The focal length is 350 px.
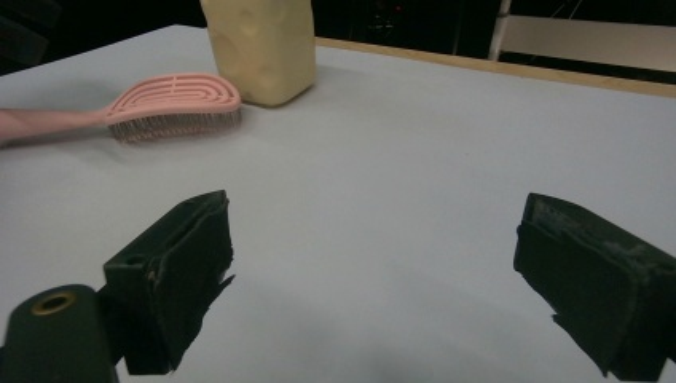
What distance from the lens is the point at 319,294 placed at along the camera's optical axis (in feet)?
0.588

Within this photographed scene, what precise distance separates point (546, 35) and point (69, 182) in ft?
5.650

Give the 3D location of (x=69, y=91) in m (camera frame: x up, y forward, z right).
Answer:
(0.119, 0.411, -0.320)

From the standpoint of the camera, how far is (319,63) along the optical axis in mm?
447

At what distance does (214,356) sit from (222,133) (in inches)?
8.21

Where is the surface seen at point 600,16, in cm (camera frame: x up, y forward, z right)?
(70.6, 139.4, 106.5)

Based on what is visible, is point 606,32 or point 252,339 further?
point 606,32

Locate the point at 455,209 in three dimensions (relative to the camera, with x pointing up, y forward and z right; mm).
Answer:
(-12, 223, 76)

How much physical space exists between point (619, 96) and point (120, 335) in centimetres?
42.8

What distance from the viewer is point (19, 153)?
0.302 meters

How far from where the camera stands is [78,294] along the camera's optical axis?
0.061m

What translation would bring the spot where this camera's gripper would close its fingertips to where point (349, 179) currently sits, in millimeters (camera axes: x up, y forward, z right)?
(15, 140, 0)

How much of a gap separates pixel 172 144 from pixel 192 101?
0.042m

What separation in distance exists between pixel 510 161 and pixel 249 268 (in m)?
0.202

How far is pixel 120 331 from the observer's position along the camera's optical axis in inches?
2.51

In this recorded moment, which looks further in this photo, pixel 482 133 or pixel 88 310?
pixel 482 133

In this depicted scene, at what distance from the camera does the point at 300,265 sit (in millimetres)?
194

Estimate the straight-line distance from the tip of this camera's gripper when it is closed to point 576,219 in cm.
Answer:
5.7

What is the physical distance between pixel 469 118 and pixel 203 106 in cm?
23.2

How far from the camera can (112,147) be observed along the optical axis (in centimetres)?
30.3

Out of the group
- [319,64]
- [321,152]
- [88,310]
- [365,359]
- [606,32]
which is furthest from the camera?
[606,32]

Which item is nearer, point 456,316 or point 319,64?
point 456,316

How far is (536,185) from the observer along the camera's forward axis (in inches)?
9.34

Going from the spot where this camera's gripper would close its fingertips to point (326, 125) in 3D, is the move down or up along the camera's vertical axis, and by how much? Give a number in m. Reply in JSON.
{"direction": "up", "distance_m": 0.067}

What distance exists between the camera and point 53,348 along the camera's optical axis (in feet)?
0.164

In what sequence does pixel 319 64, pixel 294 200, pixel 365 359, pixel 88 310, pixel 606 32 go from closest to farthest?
pixel 88 310
pixel 365 359
pixel 294 200
pixel 319 64
pixel 606 32

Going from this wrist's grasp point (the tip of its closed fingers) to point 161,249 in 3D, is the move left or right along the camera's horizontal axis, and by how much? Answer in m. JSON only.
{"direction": "left", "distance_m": 0.042}
